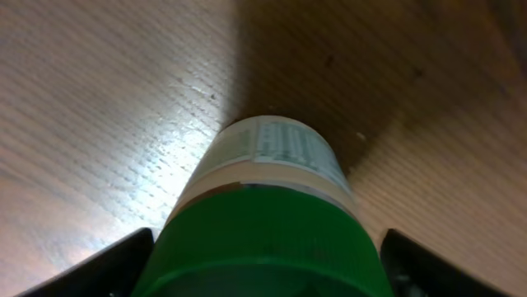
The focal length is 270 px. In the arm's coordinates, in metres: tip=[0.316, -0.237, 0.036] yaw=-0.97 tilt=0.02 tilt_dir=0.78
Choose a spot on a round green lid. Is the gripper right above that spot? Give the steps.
Round green lid: at (262, 242)
Where the gripper would land: (264, 174)
Error right in the picture ≈ 0.000 m
Error up in the picture ≈ 0.029 m (measured parallel to the ground, though from here the point appears below the landing spot)
Picture right, in the arm's axes = (cos(yaw), sin(yaw)) = (cos(-0.97), sin(-0.97)) = (0.565, -0.825)
Picture up, in the arm's axes = (-sin(yaw), cos(yaw)) = (0.825, 0.565)
Move = error right × picture right + error up × picture up = 0.000 × (0.565, -0.825) + 0.029 × (0.825, 0.565) = (0.024, 0.016) m
New position = tip + move = (0.316, -0.237) + (0.024, 0.016) = (0.340, -0.221) m
Distance to move = √(0.024² + 0.016²) = 0.029 m
Lined up (within 0.02 m)? 0.029 ≥ 0.02, so no
